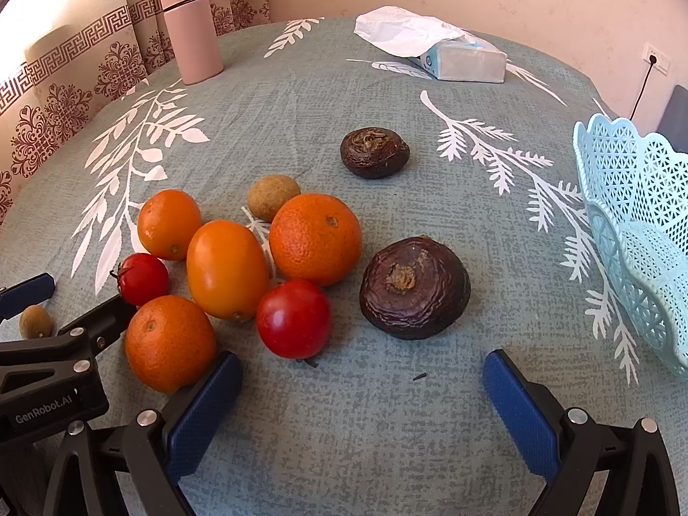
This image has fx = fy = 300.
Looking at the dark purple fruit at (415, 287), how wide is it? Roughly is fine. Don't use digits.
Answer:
four centimetres
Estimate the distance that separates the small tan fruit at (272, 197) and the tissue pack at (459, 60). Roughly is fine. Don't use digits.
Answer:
twenty-six centimetres
